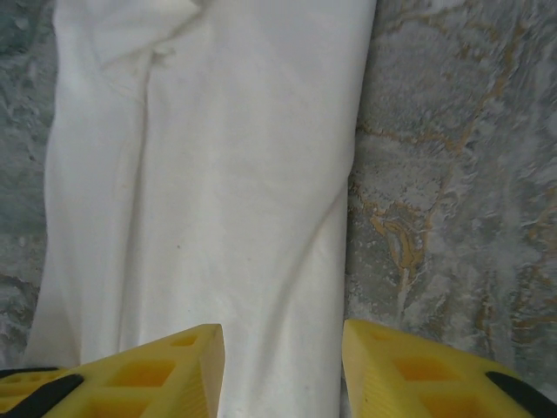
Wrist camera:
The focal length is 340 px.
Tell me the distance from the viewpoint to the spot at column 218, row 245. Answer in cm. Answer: 20.2 cm.
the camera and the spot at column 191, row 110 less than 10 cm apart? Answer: No.
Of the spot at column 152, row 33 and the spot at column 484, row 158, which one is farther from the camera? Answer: The spot at column 152, row 33.
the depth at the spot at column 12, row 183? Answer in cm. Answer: 34.6 cm.
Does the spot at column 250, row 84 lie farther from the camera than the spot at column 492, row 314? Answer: Yes.
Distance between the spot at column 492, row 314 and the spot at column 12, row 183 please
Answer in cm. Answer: 42.2 cm.
